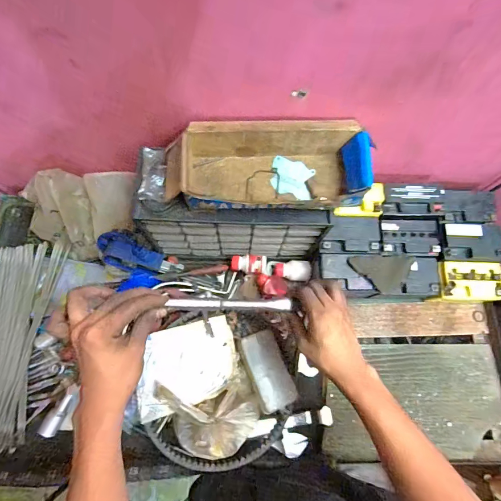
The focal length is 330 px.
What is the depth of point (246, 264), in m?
0.634
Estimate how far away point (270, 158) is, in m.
0.436
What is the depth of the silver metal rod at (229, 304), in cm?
45.4
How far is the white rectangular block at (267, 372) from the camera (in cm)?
57.4
